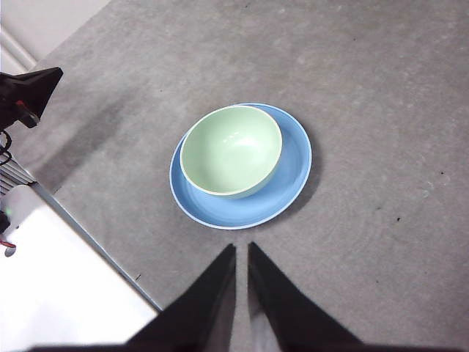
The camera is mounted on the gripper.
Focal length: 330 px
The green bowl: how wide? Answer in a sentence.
The real width of the green bowl is roughly 13.3 centimeters.
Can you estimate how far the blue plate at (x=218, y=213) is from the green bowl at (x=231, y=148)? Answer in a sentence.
From the green bowl at (x=231, y=148) to the blue plate at (x=218, y=213) it is 9.9 centimeters.
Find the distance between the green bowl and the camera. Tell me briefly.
The depth at the green bowl is 48.2 centimeters.
